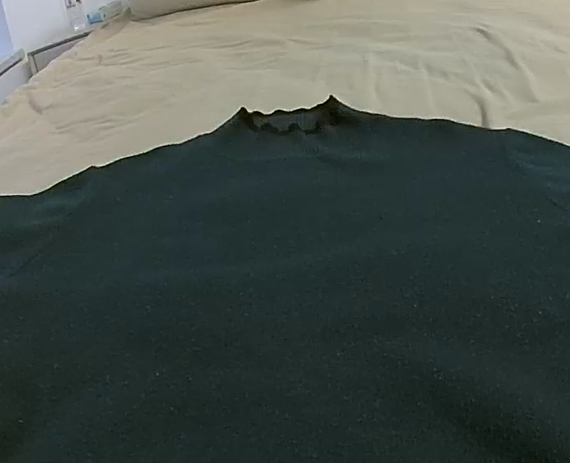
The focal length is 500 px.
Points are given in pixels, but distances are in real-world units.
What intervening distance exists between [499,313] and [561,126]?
280 millimetres

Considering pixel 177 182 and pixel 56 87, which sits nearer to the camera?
pixel 177 182

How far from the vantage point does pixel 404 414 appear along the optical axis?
209 mm

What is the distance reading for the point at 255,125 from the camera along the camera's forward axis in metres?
0.472

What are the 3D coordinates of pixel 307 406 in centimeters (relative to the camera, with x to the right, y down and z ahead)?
(0.9, 8.1, 22.2)

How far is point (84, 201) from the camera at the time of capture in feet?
1.377

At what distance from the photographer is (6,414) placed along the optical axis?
24.9 cm

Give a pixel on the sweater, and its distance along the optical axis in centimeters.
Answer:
[330,315], 26.6 centimeters

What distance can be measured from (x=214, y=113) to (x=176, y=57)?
0.313m

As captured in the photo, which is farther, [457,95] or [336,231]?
[457,95]

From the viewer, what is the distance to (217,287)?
29.9 centimetres

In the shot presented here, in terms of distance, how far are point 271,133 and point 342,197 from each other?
133 millimetres

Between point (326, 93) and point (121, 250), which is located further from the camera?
point (326, 93)

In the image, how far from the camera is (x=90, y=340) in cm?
28.4

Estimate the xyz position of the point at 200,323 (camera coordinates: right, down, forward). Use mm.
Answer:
(-49, 50, 278)

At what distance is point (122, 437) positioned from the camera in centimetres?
22.6

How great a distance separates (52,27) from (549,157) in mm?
1990

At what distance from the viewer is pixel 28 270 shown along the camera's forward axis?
0.356 m
